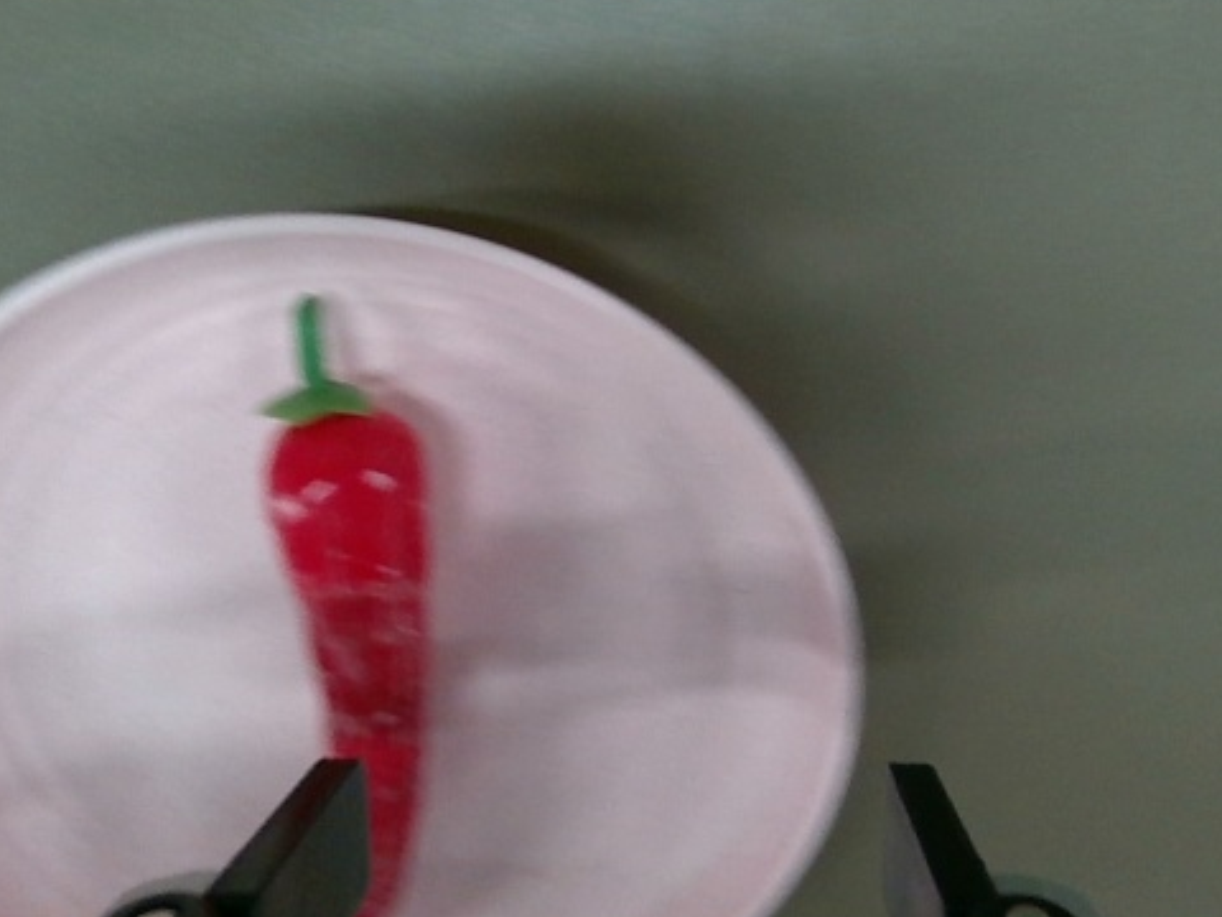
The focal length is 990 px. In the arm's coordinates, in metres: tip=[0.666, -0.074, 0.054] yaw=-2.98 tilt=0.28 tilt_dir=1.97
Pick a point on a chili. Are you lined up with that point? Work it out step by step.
Chili: at (352, 612)
Going straight down, the gripper lands at: (625, 631)
Error right in the image ~ -0.051 m
Error up in the image ~ 0.015 m
Image right, in the arm's axes = (cos(yaw), sin(yaw)) = (cos(-2.98), sin(-2.98)) = (-0.987, -0.161)
Image up, in the arm's axes = (-sin(yaw), cos(yaw)) = (0.161, -0.987)
Move = error right * image right + error up * image up = -0.051 * (-0.987, -0.161) + 0.015 * (0.161, -0.987) = (0.053, -0.007) m
New position = tip + move = (0.666, -0.074) + (0.053, -0.007) = (0.719, -0.081) m
Length of the move = sqrt(0.053**2 + (-0.007)**2) = 0.053 m
Lined up (within 0.02 m)? 0.053 >= 0.02, so no
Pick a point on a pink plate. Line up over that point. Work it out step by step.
Pink plate: at (683, 561)
Going straight down, the gripper lands at: (625, 631)
Error right in the image ~ 0.013 m
Error up in the image ~ 0.018 m
Image right, in the arm's axes = (cos(yaw), sin(yaw)) = (cos(-2.98), sin(-2.98)) = (-0.987, -0.161)
Image up, in the arm's axes = (-sin(yaw), cos(yaw)) = (0.161, -0.987)
Move = error right * image right + error up * image up = 0.013 * (-0.987, -0.161) + 0.018 * (0.161, -0.987) = (-0.010, -0.020) m
New position = tip + move = (0.666, -0.074) + (-0.010, -0.020) = (0.656, -0.094) m
Length of the move = sqrt((-0.010)**2 + (-0.020)**2) = 0.022 m
Lined up already (within 0.02 m)? 0.022 >= 0.02, so no
